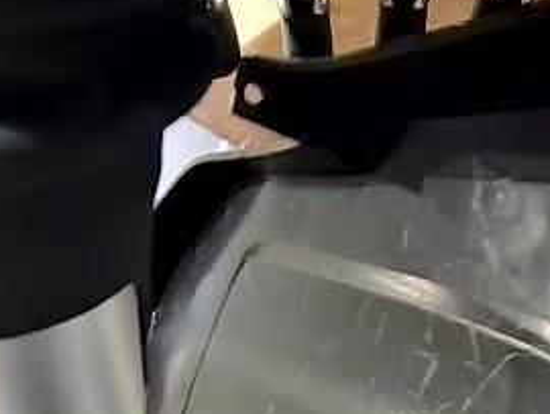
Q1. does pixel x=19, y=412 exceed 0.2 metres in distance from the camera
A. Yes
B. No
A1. B. No

